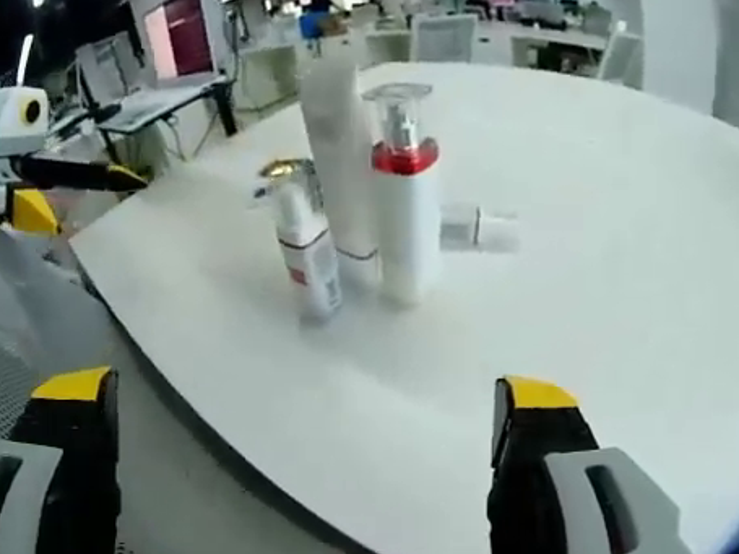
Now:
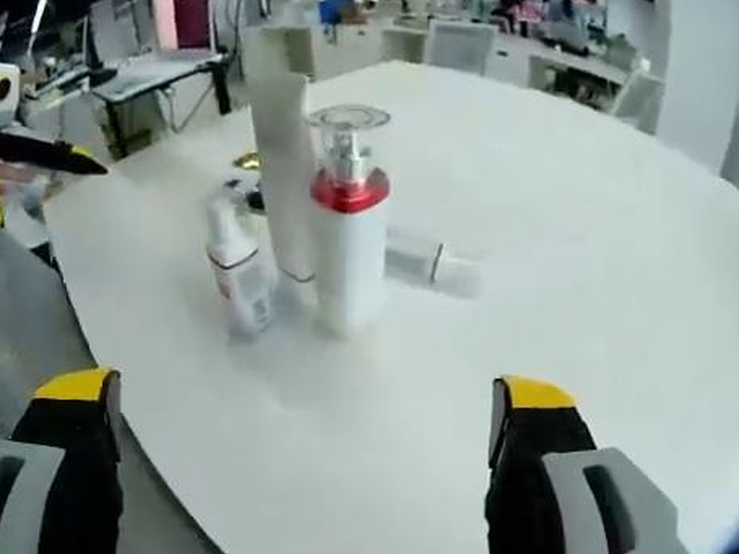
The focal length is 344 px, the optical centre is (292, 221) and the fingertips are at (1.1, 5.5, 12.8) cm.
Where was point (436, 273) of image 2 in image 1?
[478, 236]
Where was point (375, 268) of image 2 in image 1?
[434, 232]
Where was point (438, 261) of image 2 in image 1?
[479, 224]
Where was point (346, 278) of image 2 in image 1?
[412, 243]
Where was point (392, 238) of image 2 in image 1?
[441, 205]
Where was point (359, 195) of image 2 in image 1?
[417, 158]
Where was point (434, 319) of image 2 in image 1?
[483, 278]
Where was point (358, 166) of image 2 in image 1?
[411, 133]
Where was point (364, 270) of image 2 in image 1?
[425, 234]
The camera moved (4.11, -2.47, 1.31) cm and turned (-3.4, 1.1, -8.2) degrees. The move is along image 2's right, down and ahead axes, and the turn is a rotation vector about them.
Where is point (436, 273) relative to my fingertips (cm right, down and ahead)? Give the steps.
In image 1: (478, 236)
Lens distortion: noticeable, but triangulation still works here
Without the rotation = (478, 236) rotated by (3.4, -1.1, 8.2) degrees = (466, 241)
Disparity in y = 241 - 273 = -32 px
Pixels from centre = 241 - 221 = 20 px
Depth = (focal length × move down - pixels from centre × move ahead) / disparity = (344 × (-2.47) - 20 × 1.31) / (-32) = (-849.68 - 26.2) / (-32) = -875.88 / (-32) = 27.4 cm
Right of the camera ≈ 12.3 cm
Down from the camera ≈ 4.5 cm
Offset = (right, down, depth) - fingertips = (12.3, 4.5, 27.4) - (1.1, 5.5, 12.8) = (11.2, -1.0, 14.6) cm
Between the fingers? no
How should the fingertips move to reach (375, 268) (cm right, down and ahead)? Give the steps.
In image 1: (434, 232)
Lens distortion: too large to triangulate
Estimated depth ≈ 21.6 cm
Right of the camera ≈ 5.4 cm
Down from the camera ≈ 3.1 cm
Offset = (right, down, depth) - fingertips = (5.4, 3.1, 21.6) - (1.1, 5.5, 12.8) = (4.3, -2.4, 8.8) cm
Between the fingers? no
